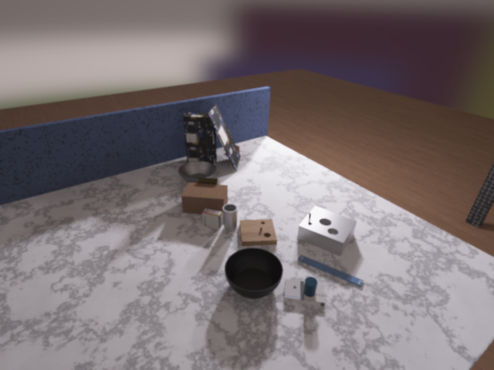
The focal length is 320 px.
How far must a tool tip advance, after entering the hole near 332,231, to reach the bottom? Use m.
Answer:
~0.007 metres.
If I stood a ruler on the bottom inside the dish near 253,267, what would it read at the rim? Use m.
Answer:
~0.044 metres.
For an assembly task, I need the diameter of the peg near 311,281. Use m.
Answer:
~0.025 metres.
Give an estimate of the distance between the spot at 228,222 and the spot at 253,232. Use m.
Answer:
~0.068 metres.
